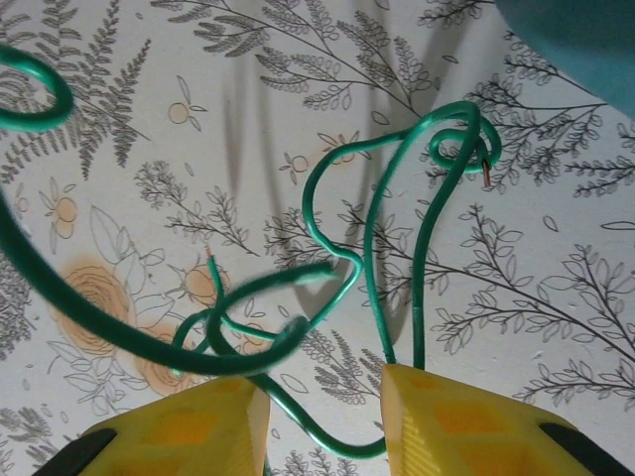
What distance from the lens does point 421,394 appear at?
2.93 inches

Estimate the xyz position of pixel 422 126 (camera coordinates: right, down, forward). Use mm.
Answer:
(32, -35, 121)

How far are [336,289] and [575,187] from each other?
79 mm

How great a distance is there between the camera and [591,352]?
0.11m

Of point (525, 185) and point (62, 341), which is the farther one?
point (62, 341)

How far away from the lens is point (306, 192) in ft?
0.44

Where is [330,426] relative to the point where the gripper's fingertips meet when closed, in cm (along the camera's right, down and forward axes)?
(0.3, 3.2, 4.5)

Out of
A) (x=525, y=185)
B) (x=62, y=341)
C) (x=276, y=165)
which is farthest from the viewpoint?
(x=62, y=341)

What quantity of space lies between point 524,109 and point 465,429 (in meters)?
0.09

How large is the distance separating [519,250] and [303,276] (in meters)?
0.07

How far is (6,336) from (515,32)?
23.8cm

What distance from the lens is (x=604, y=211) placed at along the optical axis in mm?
110

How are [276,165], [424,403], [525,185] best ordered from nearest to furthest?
[424,403] < [525,185] < [276,165]

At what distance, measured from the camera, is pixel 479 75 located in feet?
0.38

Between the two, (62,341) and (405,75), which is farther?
(62,341)

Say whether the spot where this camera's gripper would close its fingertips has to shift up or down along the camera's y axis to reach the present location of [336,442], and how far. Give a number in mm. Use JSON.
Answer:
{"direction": "down", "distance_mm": 37}

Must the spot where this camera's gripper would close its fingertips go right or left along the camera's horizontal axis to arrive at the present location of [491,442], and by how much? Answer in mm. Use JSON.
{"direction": "right", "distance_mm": 25}

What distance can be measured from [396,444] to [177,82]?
0.14 meters

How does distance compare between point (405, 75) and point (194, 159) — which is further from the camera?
point (194, 159)

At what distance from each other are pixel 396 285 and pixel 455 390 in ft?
0.18

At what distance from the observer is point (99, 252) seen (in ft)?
0.52

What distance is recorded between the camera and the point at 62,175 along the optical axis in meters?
0.16

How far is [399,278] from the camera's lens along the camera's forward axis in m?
0.13

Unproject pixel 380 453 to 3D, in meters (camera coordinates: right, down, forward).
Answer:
(0.020, 0.074, 0.131)

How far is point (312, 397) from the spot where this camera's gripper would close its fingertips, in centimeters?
5.1

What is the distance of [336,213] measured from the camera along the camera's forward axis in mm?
131

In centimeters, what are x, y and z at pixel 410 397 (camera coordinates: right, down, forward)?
(1.7, 3.0, 7.3)
